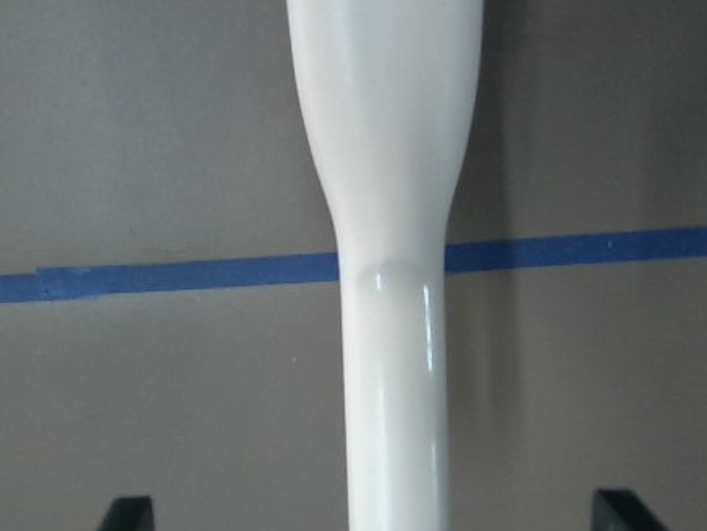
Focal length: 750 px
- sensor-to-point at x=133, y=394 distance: 9.7 inches
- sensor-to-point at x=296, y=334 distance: 9.3 inches
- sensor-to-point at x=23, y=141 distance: 8.1 inches
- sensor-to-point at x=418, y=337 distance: 6.7 inches
